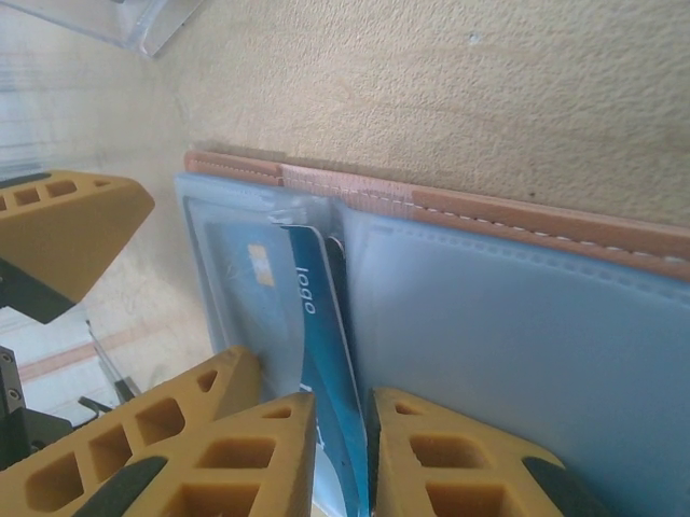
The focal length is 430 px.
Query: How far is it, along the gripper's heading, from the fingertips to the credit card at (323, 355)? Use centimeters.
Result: about 0.9 cm
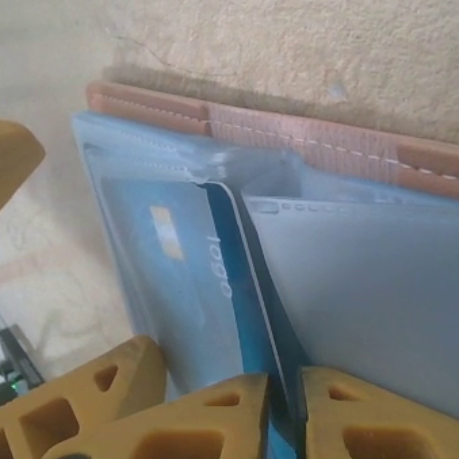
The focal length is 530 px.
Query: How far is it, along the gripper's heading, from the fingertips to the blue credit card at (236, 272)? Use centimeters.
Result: about 0.9 cm
